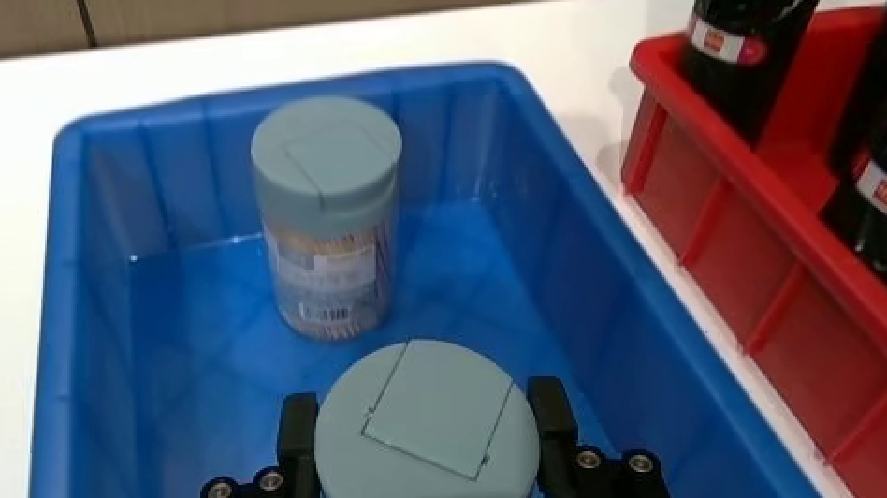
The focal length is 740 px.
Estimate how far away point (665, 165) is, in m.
0.32
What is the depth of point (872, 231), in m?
0.22
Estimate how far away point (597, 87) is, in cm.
41.7
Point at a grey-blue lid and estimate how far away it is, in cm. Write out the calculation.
Location: (425, 431)
Opposite edges: (317, 460), (537, 445)
Span in pixels = √((537 - 317)² + (460 - 445)²) = 221 px
Physical span ≈ 4.9 cm
Depth = focal length × physical span / span in pixels = 740 × 4.9 / 221 = 16.4 cm
